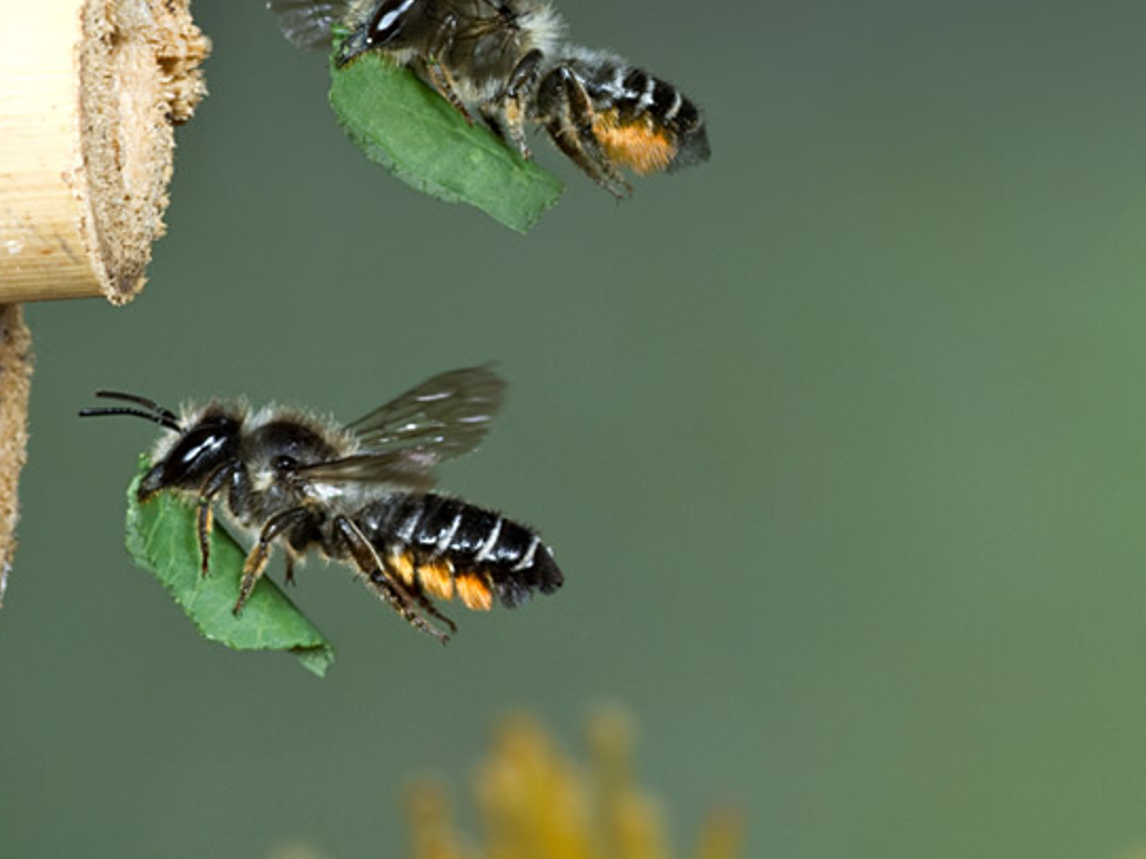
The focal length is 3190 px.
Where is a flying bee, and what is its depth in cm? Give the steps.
Position in the image: (355, 494)
Edges: (81, 414), (545, 545)
Size in the image = sqrt((545 - 81)^2 + (545 - 414)^2) = 482 px
Physical size: about 1.3 cm
Distance from the camera = focal length * physical size / size in the image = 3190 * 1.3 / 482 = 8.6 cm
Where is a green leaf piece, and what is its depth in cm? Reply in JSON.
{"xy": [435, 144], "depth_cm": 8.4}
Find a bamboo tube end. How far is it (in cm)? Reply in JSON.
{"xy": [136, 66], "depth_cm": 7.9}
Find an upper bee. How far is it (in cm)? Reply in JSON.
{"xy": [497, 60], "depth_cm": 8.6}
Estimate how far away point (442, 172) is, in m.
0.083
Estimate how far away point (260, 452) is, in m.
0.087
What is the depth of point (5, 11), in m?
0.074
